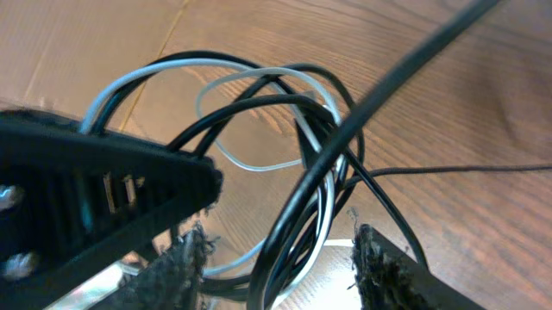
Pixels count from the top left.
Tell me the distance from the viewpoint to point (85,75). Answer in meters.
0.684m
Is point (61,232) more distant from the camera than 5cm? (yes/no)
Yes
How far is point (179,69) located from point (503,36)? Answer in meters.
0.607m
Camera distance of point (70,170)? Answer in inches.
3.4in
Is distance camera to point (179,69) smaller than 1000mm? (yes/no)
Yes
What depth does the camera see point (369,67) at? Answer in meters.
0.364m
